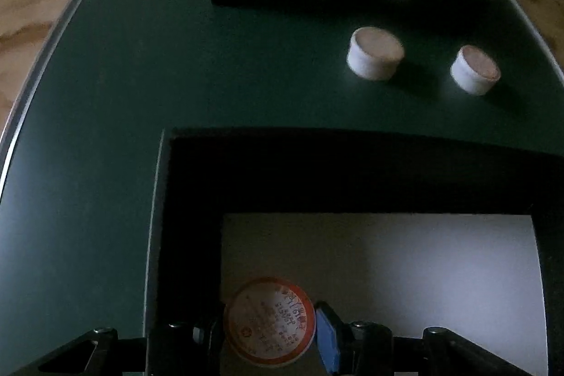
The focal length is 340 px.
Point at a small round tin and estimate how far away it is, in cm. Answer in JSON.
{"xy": [268, 322], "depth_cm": 13.5}
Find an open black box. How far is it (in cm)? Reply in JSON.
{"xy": [351, 171], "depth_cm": 16.5}
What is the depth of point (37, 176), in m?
0.20
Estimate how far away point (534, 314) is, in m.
0.18
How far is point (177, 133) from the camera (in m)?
0.14
